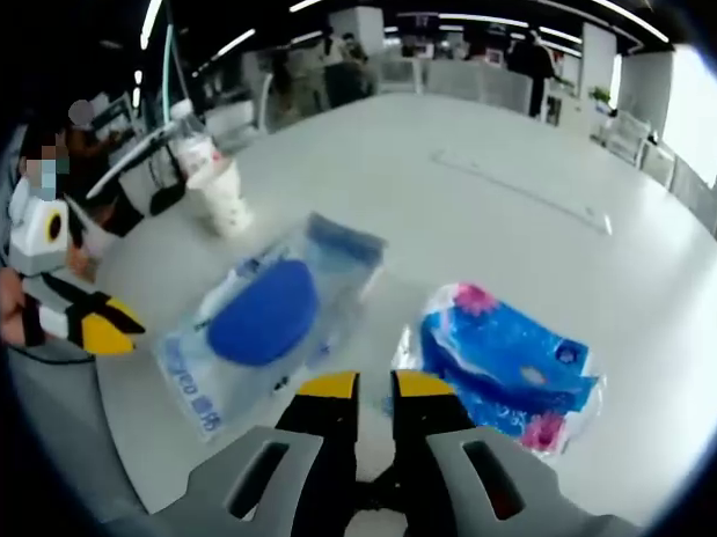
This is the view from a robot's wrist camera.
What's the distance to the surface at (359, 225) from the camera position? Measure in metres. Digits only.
0.254
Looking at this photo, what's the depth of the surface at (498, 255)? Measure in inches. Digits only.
8.0
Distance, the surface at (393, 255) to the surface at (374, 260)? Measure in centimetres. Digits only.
3.5
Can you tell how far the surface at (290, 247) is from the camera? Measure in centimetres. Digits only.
23.0
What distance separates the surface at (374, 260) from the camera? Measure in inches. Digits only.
7.5
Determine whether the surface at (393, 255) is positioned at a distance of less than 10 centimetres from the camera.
no
